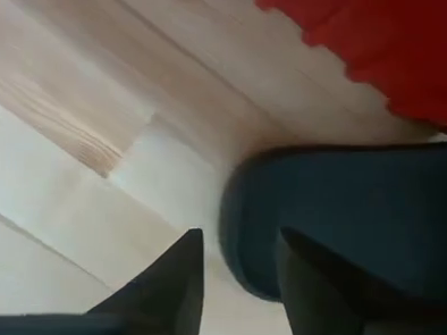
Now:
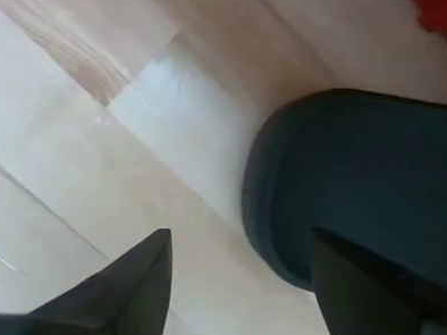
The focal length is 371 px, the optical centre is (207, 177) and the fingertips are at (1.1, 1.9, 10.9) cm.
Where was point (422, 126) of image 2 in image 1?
[354, 164]
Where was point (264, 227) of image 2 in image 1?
[236, 257]
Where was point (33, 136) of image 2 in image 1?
[50, 207]
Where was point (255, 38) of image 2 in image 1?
[216, 107]
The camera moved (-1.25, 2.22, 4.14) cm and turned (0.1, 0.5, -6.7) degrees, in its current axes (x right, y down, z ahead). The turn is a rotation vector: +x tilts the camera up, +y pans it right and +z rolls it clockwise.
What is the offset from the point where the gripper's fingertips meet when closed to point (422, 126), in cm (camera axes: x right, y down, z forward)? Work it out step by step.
Same point in image 1: (354, 164)
Lens distortion: small
With the camera's turn undone = (354, 164) rotated by (-0.1, -0.5, 6.7) degrees = (351, 182)
Shift in x = 351 - 422 = -71 px
Pixels from centre = 351 - 207 = 144 px
Depth = (focal length * move right - pixels from centre * move ahead) / shift = (371 * (-1.25) - 144 * 4.14) / (-71) = (-463.75 - 596.16) / (-71) = -1059.91 / (-71) = 14.9 cm
Right of the camera = (x - centre x) * depth / focal length = (422 - 207) * 14.9 / 371 = 8.6 cm
Down from the camera = (y - centre y) * depth / focal length = (126 - 177) * 14.9 / 371 = -2.0 cm
From the fingertips = (right, down, depth) - fingertips = (8.6, -2.0, 14.9) - (1.1, 1.9, 10.9) = (7.5, -3.9, 4.0) cm
Between the fingers? no
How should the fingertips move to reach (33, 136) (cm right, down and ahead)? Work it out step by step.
Same point in image 1: (50, 207)
Lens distortion: small
With the camera's turn undone = (50, 207) rotated by (-0.1, -0.5, 6.7) degrees = (44, 189)
Shift in y = 189 - 136 = 53 px
Pixels from centre = 189 - 177 = 12 px
Depth = (focal length * move down - pixels from centre * move ahead) / shift = (371 * 2.22 - 12 * 4.14) / 53 = (823.62 - 49.68) / 53 = 773.94 / 53 = 14.6 cm
Right of the camera = (x - centre x) * depth / focal length = (33 - 207) * 14.6 / 371 = -6.8 cm
Down from the camera = (y - centre y) * depth / focal length = (136 - 177) * 14.6 / 371 = -1.6 cm
From the fingertips = (right, down, depth) - fingertips = (-6.8, -1.6, 14.6) - (1.1, 1.9, 10.9) = (-7.9, -3.5, 3.7) cm
Between the fingers? no
